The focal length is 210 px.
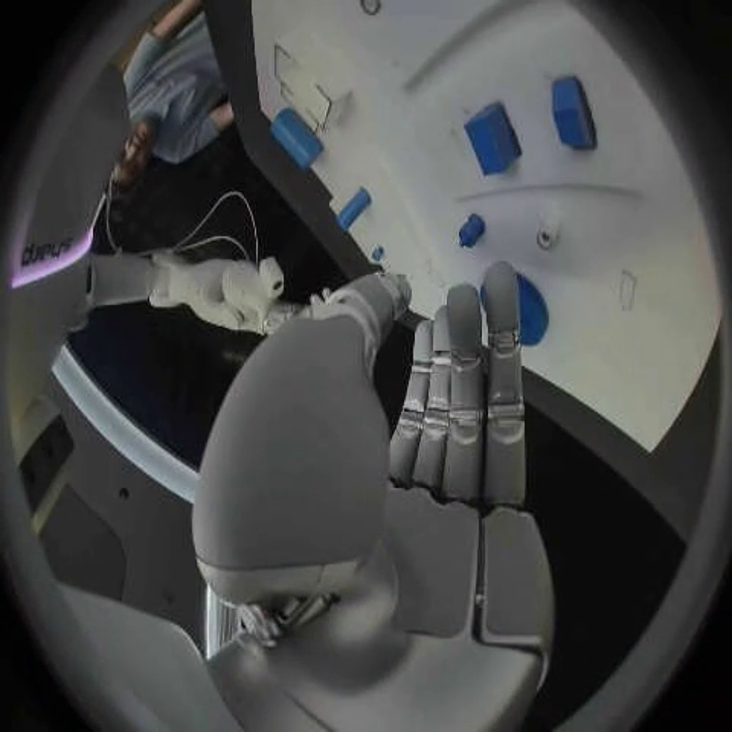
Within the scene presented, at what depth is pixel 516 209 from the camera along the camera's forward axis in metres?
0.088

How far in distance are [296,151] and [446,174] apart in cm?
17.0

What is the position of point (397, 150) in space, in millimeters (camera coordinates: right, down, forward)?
(21, -131, 123)

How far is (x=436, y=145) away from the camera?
9.6 centimetres

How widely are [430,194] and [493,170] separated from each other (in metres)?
0.081

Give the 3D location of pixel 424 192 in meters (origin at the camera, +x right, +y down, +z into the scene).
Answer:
(0.044, -0.110, 0.138)

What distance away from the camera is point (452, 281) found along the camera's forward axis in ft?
0.652

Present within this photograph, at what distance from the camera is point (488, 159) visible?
0.062 m

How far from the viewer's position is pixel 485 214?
11.0 centimetres

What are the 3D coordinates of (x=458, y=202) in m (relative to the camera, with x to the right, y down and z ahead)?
(0.063, -0.094, 0.121)

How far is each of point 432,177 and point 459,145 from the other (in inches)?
1.44

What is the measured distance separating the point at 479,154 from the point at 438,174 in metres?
0.059

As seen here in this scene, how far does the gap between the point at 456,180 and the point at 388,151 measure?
0.208ft

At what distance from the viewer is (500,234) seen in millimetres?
111

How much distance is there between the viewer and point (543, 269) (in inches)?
3.85

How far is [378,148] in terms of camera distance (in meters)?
0.134

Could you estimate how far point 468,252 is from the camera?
0.493 feet
